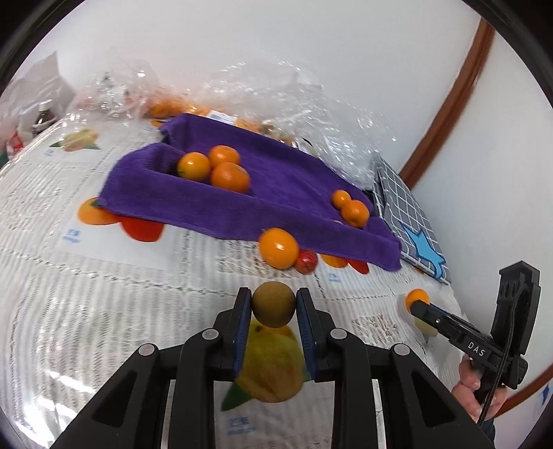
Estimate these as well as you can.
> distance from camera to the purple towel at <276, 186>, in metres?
Roughly 0.292 m.
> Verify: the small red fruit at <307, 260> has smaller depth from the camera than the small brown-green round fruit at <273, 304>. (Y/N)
N.
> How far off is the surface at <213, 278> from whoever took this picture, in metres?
Roughly 0.153 m.
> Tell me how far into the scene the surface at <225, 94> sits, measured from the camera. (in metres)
Roughly 0.356 m.
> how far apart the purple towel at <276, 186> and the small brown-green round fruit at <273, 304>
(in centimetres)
Roughly 21.1 cm.
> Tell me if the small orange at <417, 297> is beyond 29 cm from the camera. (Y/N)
N.
